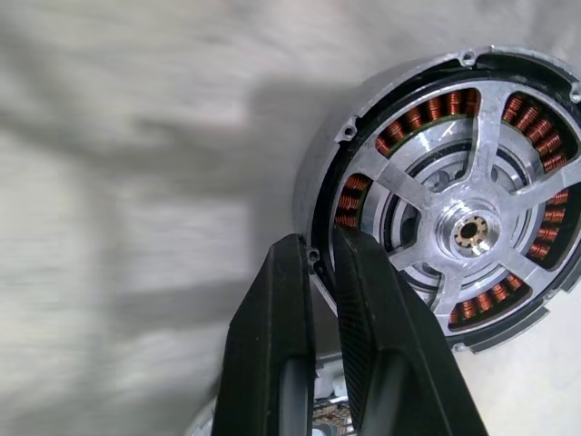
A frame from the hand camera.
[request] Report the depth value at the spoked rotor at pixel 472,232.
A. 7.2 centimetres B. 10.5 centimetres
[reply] B
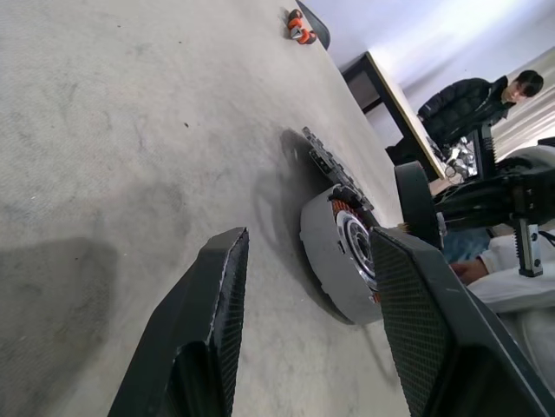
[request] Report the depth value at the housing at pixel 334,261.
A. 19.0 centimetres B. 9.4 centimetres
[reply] A
